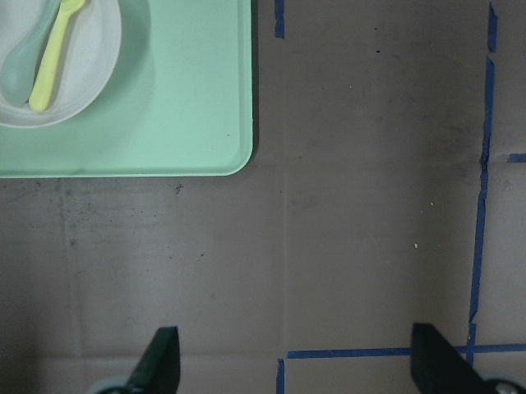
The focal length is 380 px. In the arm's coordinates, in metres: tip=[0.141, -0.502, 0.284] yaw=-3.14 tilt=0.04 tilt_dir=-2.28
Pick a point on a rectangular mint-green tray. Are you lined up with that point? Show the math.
Rectangular mint-green tray: at (170, 115)
Going straight down, the gripper lands at: (268, 227)
Gap right in the image ≈ -0.107 m
Gap up in the image ≈ 0.130 m
Image right, in the arm's axes = (cos(yaw), sin(yaw)) = (cos(-3.14), sin(-3.14)) = (-1.000, -0.002)
Image up, in the arm's axes = (-sin(yaw), cos(yaw)) = (0.002, -1.000)
Move = gap right · image right + gap up · image up = -0.107 · (-1.000, -0.002) + 0.130 · (0.002, -1.000) = (0.107, -0.130) m
Goal = tip + move = (0.141, -0.502) + (0.107, -0.130) = (0.248, -0.632) m
Distance to move = √(0.107² + (-0.130)²) = 0.168 m
Lined up (within 0.02 m)? 0.168 ≥ 0.02, so no
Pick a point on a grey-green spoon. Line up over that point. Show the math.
Grey-green spoon: at (19, 69)
Going straight down, the gripper lands at: (268, 227)
Gap right in the image ≈ -0.266 m
Gap up in the image ≈ 0.181 m
Image right, in the arm's axes = (cos(yaw), sin(yaw)) = (cos(-3.14), sin(-3.14)) = (-1.000, -0.002)
Image up, in the arm's axes = (-sin(yaw), cos(yaw)) = (0.002, -1.000)
Move = gap right · image right + gap up · image up = -0.266 · (-1.000, -0.002) + 0.181 · (0.002, -1.000) = (0.266, -0.180) m
Goal = tip + move = (0.141, -0.502) + (0.266, -0.180) = (0.407, -0.682) m
Distance to move = √(0.266² + (-0.180)²) = 0.321 m
Already lined up (within 0.02 m)? 0.321 ≥ 0.02, so no
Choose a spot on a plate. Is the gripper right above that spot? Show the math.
Plate: at (92, 43)
Going straight down, the gripper lands at: (268, 227)
Gap right in the image ≈ -0.186 m
Gap up in the image ≈ 0.207 m
Image right, in the arm's axes = (cos(yaw), sin(yaw)) = (cos(-3.14), sin(-3.14)) = (-1.000, -0.002)
Image up, in the arm's axes = (-sin(yaw), cos(yaw)) = (0.002, -1.000)
Move = gap right · image right + gap up · image up = -0.186 · (-1.000, -0.002) + 0.207 · (0.002, -1.000) = (0.186, -0.207) m
Goal = tip + move = (0.141, -0.502) + (0.186, -0.207) = (0.327, -0.709) m
Distance to move = √(0.186² + (-0.207)²) = 0.278 m
Lined up (within 0.02 m)? 0.278 ≥ 0.02, so no
